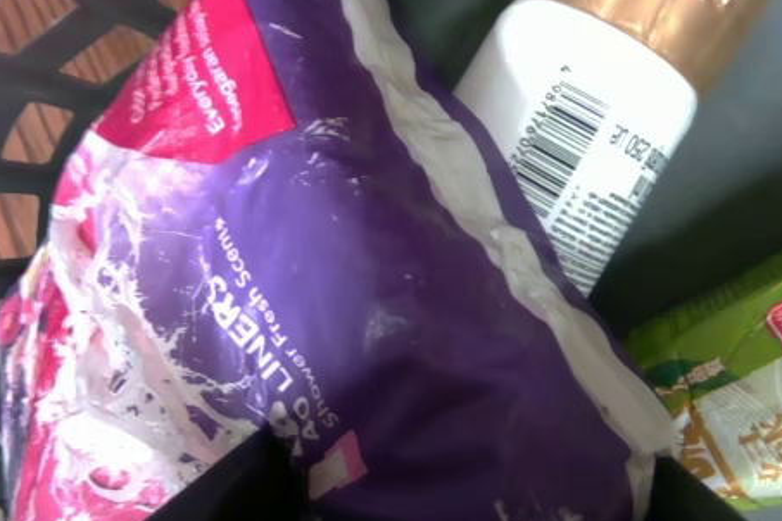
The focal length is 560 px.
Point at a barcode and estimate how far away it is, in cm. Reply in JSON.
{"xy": [563, 131], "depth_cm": 11.2}
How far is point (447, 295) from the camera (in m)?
0.07
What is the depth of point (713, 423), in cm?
10.3
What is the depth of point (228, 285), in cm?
8.2
